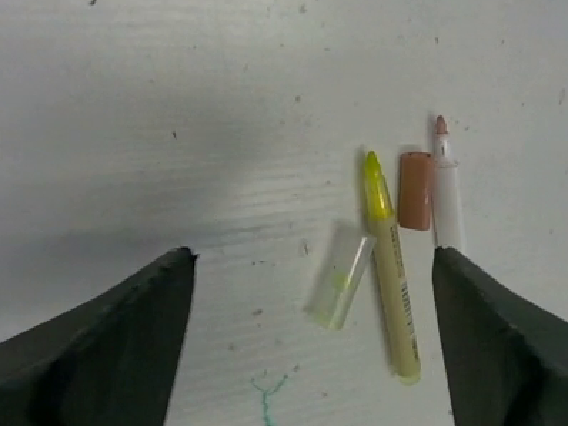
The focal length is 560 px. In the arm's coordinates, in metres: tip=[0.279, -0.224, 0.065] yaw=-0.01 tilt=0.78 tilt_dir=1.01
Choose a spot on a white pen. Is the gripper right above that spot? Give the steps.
White pen: pixel (445, 198)
Going straight down, the gripper lands at: (252, 208)
Gap right in the picture ≈ 0.080 m
Gap up in the picture ≈ -0.004 m
Picture right, in the arm's axes = (cos(yaw), sin(yaw)) = (cos(-0.01), sin(-0.01)) = (1.000, -0.010)
Picture up, in the arm's axes = (-sin(yaw), cos(yaw)) = (0.010, 1.000)
Move = gap right · picture right + gap up · picture up = 0.080 · (1.000, -0.010) + (-0.004) · (0.010, 1.000) = (0.080, -0.005) m
New position = tip + move = (0.279, -0.224) + (0.080, -0.005) = (0.359, -0.229) m
Length of the move = √(0.080² + (-0.005)²) = 0.080 m
Lined up (within 0.02 m)? 0.080 ≥ 0.02, so no
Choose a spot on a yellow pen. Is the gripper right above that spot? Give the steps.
Yellow pen: pixel (388, 255)
Going straight down, the gripper lands at: (252, 208)
Gap right in the picture ≈ 0.055 m
Gap up in the picture ≈ -0.025 m
Picture right, in the arm's axes = (cos(yaw), sin(yaw)) = (cos(-0.01), sin(-0.01)) = (1.000, -0.010)
Picture up, in the arm's axes = (-sin(yaw), cos(yaw)) = (0.010, 1.000)
Move = gap right · picture right + gap up · picture up = 0.055 · (1.000, -0.010) + (-0.025) · (0.010, 1.000) = (0.055, -0.026) m
New position = tip + move = (0.279, -0.224) + (0.055, -0.026) = (0.334, -0.250) m
Length of the move = √(0.055² + (-0.026)²) = 0.061 m
Lined up (within 0.02 m)? 0.061 ≥ 0.02, so no
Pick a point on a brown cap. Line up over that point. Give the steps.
Brown cap: pixel (417, 167)
Going straight down, the gripper lands at: (252, 208)
Gap right in the picture ≈ 0.067 m
Gap up in the picture ≈ 0.010 m
Picture right, in the arm's axes = (cos(yaw), sin(yaw)) = (cos(-0.01), sin(-0.01)) = (1.000, -0.010)
Picture up, in the arm's axes = (-sin(yaw), cos(yaw)) = (0.010, 1.000)
Move = gap right · picture right + gap up · picture up = 0.067 · (1.000, -0.010) + 0.010 · (0.010, 1.000) = (0.067, 0.009) m
New position = tip + move = (0.279, -0.224) + (0.067, 0.009) = (0.346, -0.215) m
Length of the move = √(0.067² + 0.009²) = 0.068 m
Lined up already (within 0.02 m)? 0.068 ≥ 0.02, so no
